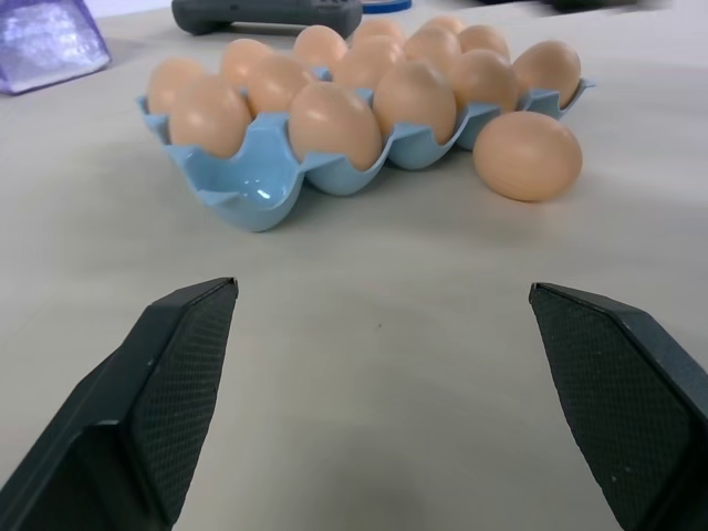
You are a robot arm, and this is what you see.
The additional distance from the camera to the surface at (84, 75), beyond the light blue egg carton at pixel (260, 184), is 216 mm.
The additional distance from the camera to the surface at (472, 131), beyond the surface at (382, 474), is 122 mm.
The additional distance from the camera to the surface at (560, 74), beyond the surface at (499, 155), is 45 mm.
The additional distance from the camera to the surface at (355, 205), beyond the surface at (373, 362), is 80 mm.
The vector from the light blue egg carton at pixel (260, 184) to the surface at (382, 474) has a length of 140 mm.
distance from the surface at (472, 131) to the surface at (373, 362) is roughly 149 mm
